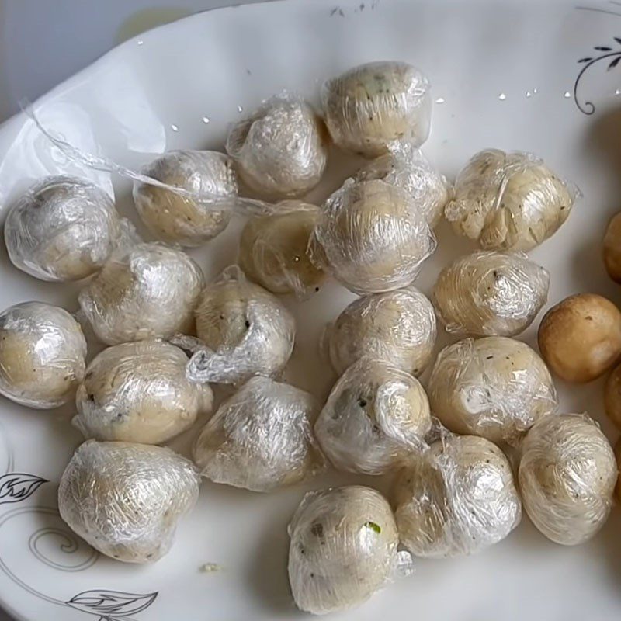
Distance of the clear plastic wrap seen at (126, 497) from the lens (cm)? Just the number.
38.1
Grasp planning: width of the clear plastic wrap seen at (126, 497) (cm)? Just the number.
3.9
